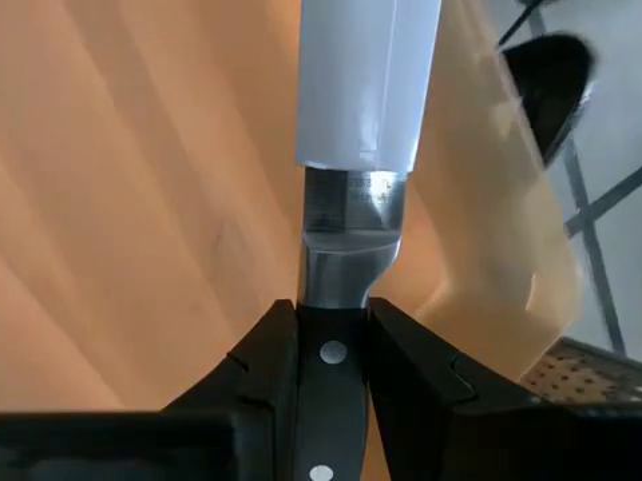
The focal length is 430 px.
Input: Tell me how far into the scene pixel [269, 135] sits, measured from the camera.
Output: 18.8 centimetres
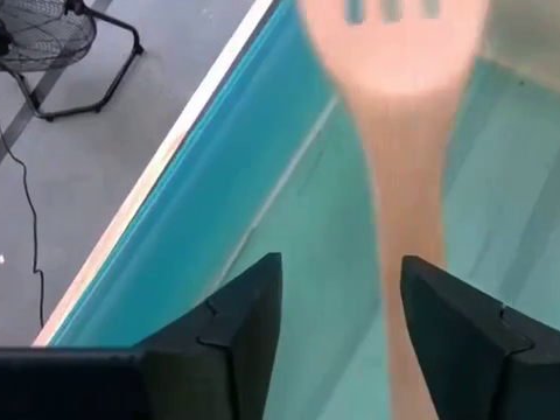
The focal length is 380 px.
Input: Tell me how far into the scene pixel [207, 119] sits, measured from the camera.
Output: 15.4 centimetres
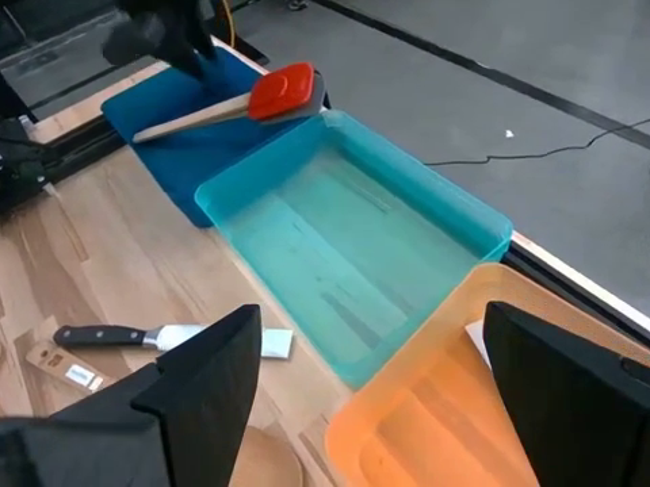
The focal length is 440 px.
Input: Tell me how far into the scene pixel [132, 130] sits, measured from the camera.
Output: 62.3 centimetres
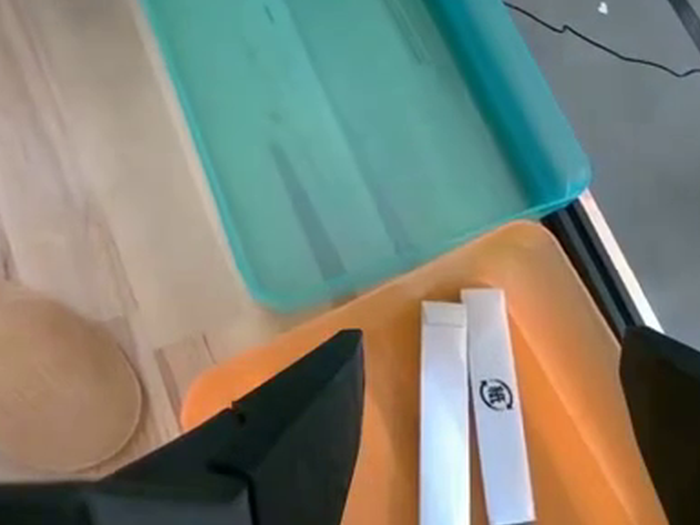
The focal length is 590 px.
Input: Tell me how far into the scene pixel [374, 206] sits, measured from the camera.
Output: 34.9 centimetres
